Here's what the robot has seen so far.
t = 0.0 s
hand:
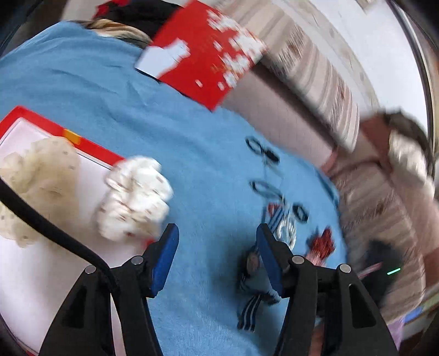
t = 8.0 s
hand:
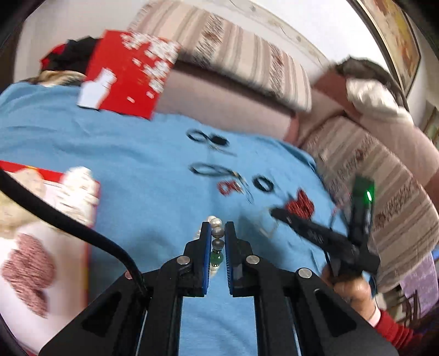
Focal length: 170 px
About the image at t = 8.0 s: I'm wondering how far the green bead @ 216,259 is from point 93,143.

~12.2 in

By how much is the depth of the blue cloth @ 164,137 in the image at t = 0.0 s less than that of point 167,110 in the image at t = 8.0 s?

9.7 in

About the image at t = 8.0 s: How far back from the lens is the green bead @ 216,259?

~4.9 in

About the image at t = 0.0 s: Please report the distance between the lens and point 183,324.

~5.3 in

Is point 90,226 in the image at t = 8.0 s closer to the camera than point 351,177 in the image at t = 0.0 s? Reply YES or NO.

YES

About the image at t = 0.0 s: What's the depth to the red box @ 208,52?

~11.7 in

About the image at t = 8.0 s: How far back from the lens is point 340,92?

~24.5 in

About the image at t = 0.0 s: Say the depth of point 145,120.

~9.6 in

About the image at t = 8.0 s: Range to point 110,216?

~7.7 in

